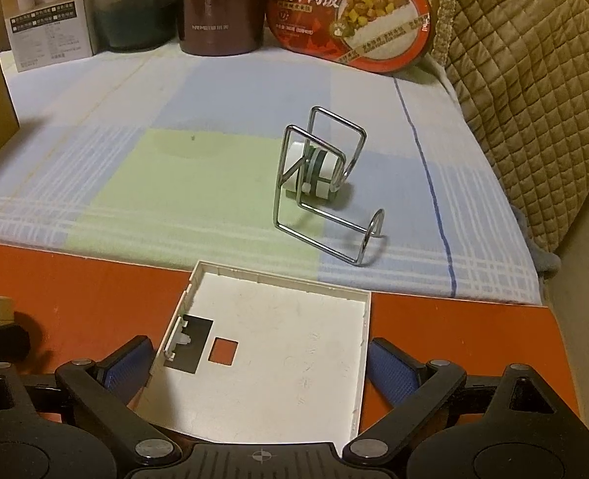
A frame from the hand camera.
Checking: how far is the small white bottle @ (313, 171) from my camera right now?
About 8.2 inches.
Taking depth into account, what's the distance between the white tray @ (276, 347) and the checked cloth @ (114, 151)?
About 7.9 inches.
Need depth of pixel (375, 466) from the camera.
About 2.1 inches.
